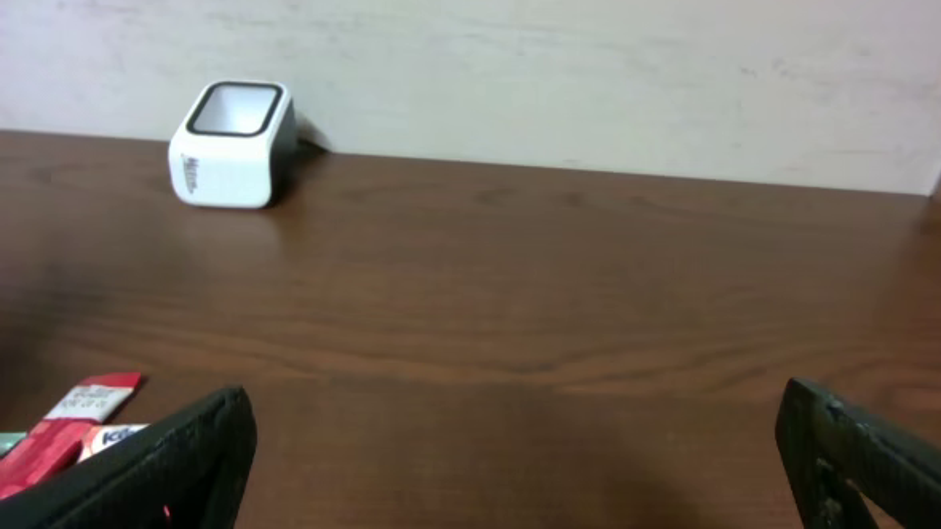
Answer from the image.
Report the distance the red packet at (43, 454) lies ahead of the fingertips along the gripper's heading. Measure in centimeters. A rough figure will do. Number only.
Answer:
11
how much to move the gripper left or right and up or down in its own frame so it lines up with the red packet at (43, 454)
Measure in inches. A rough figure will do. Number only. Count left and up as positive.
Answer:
9, -5
